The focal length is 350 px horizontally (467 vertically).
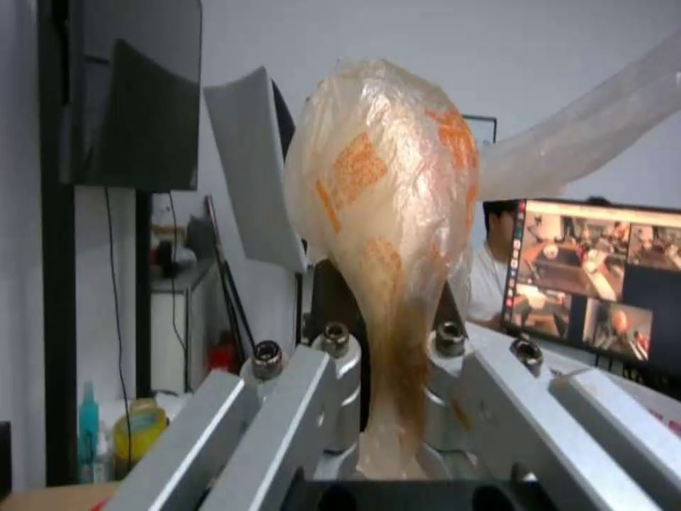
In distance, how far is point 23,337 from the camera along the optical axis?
2.404ft

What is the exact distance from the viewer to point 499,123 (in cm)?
293.4

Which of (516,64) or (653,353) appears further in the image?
(516,64)

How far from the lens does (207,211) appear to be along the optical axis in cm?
265.6

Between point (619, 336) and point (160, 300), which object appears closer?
point (619, 336)

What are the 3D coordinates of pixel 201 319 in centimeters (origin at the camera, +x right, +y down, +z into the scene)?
(-89.4, 31.2, 219.1)

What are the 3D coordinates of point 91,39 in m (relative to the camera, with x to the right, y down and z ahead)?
(-0.445, -0.288, 0.611)

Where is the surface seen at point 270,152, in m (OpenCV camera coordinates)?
(-0.303, -0.326, 1.477)

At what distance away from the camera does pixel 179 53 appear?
1.150 metres

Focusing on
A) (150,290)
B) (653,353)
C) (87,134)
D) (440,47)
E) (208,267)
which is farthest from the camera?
(440,47)

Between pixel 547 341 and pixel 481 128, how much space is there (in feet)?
6.784

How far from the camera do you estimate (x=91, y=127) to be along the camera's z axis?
0.622 m

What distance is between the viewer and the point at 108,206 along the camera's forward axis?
1.089m

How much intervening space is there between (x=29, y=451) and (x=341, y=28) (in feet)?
8.740

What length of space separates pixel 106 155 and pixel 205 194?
2135 millimetres

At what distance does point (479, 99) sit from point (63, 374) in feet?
9.938

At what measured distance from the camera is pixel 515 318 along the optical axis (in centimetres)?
119.2

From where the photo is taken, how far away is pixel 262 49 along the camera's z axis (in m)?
2.678

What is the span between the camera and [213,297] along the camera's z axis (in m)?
2.720

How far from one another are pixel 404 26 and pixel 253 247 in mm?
1899

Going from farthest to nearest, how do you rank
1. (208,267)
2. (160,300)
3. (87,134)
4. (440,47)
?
1. (440,47)
2. (208,267)
3. (160,300)
4. (87,134)

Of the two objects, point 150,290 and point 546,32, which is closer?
point 150,290

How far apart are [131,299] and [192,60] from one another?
2.367 feet
